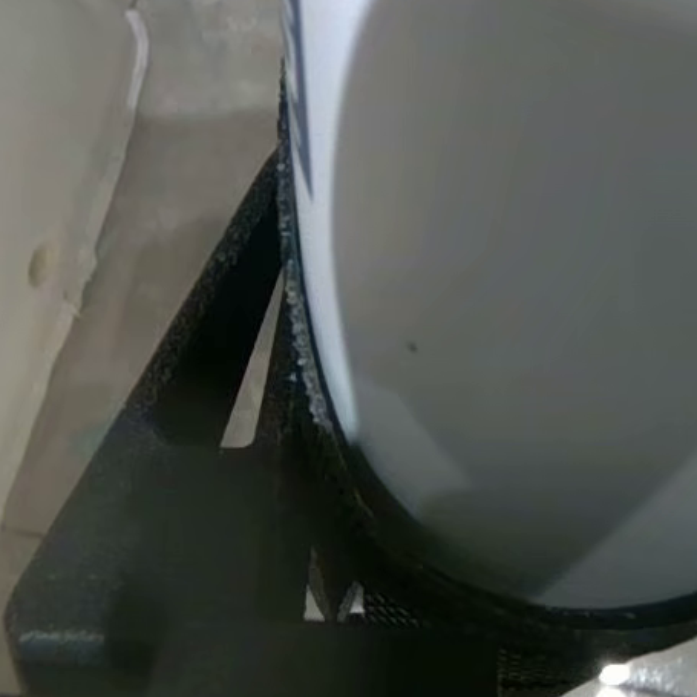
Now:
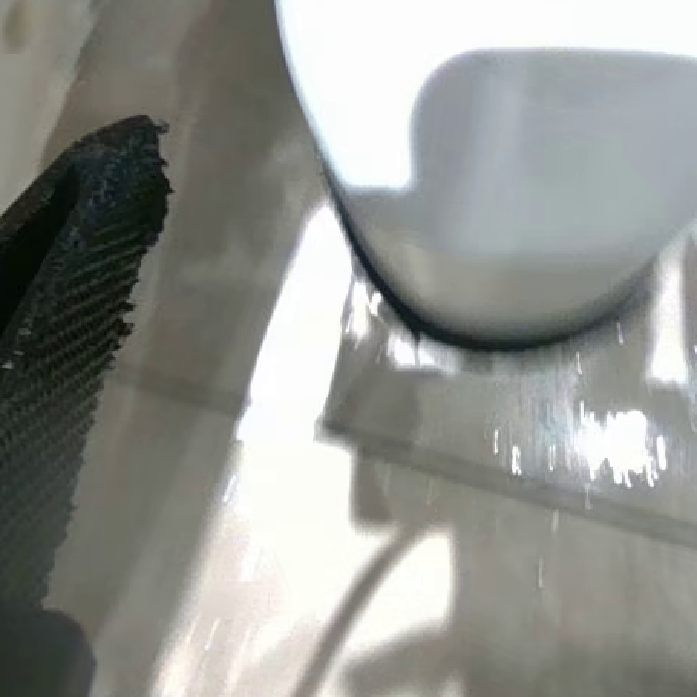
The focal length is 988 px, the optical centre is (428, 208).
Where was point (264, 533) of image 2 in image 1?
hidden
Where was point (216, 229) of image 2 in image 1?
hidden
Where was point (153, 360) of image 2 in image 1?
hidden
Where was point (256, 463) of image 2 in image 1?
hidden
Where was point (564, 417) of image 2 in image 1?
hidden
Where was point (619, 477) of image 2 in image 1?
hidden
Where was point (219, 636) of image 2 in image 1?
out of view
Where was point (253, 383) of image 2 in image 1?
hidden
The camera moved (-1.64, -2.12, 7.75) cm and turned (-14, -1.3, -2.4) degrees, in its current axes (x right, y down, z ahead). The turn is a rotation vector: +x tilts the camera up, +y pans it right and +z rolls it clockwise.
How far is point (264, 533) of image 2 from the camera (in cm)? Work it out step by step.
Match in image 1: hidden, so can't triangulate
Depth ≈ 31.0 cm
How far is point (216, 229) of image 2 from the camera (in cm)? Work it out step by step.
Match in image 1: hidden, so can't triangulate
Depth ≈ 32.3 cm
